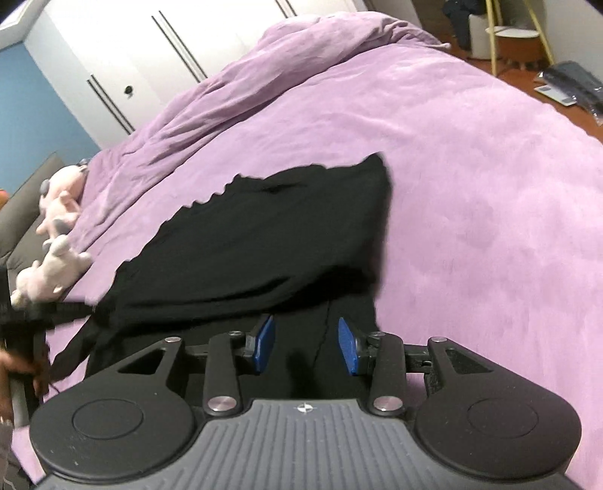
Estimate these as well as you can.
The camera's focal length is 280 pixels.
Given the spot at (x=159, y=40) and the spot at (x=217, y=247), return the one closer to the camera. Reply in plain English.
The nearer one is the spot at (x=217, y=247).
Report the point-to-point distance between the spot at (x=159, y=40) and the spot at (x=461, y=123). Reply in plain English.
roughly 87.5 in
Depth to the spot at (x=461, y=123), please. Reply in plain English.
I'd say 10.0 in.
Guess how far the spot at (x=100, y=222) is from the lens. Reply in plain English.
Maybe 32.3 in.
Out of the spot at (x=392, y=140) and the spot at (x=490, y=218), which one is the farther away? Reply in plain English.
The spot at (x=392, y=140), I'd say.
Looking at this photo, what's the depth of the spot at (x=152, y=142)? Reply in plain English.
31.1 in.
